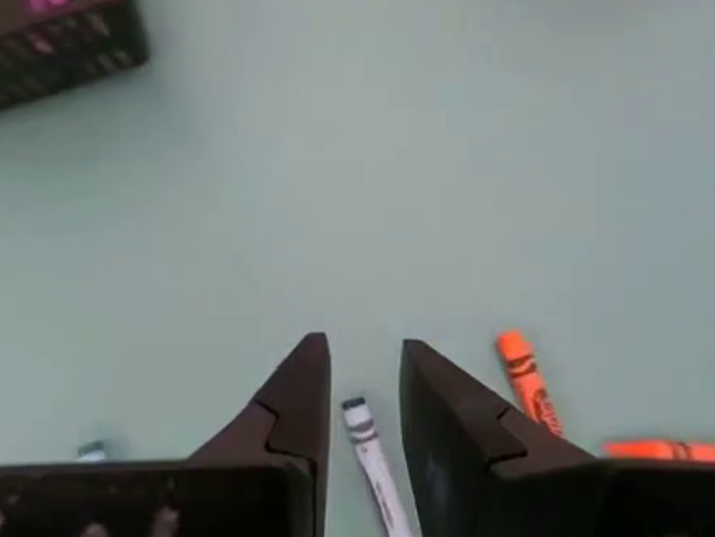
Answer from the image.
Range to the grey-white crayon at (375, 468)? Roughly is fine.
Looks like 16 cm.

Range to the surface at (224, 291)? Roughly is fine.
Looks like 18 cm.

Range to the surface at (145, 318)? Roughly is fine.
Looks like 17 cm.

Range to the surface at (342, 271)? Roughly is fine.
Looks like 18 cm.

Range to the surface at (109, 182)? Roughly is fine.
Looks like 19 cm.

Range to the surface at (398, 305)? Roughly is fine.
Looks like 18 cm.

